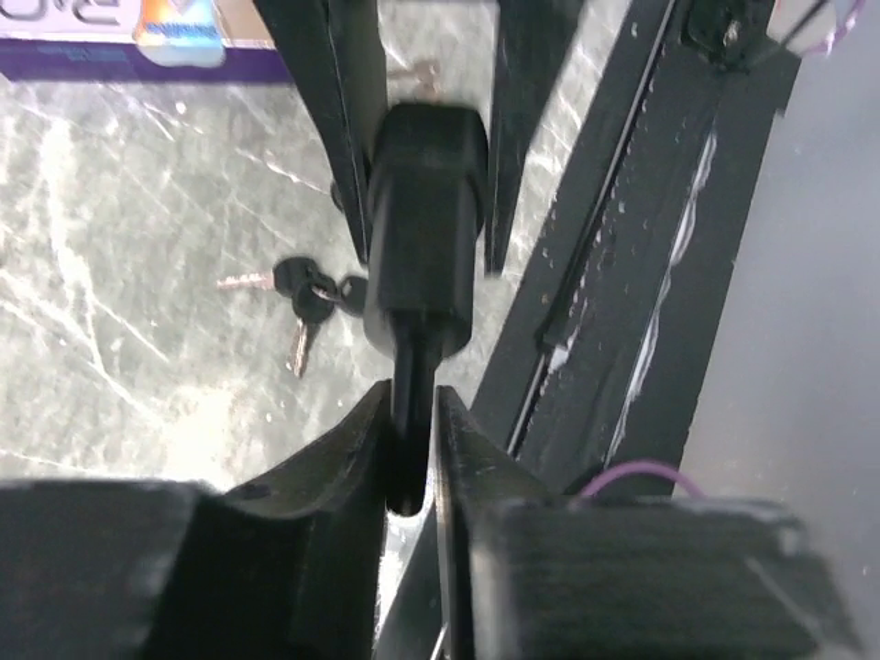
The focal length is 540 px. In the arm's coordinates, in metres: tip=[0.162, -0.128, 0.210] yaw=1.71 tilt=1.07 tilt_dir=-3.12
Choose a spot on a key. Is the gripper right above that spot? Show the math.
Key: at (352, 288)
Going straight down, the gripper lands at: (364, 413)
Error right in the picture ≈ -0.011 m
Error up in the picture ≈ 0.081 m
Picture right, in the arm's axes = (cos(yaw), sin(yaw)) = (cos(1.71), sin(1.71)) = (-0.139, 0.990)
Picture up, in the arm's axes = (-sin(yaw), cos(yaw)) = (-0.990, -0.139)
Move = error right · picture right + error up · picture up = -0.011 · (-0.139, 0.990) + 0.081 · (-0.990, -0.139) = (-0.079, -0.022) m
Goal = tip + move = (0.162, -0.128) + (-0.079, -0.022) = (0.083, -0.150) m
Distance to move = √((-0.079)² + (-0.022)²) = 0.082 m
Lined up (within 0.02 m)? 0.082 ≥ 0.02, so no
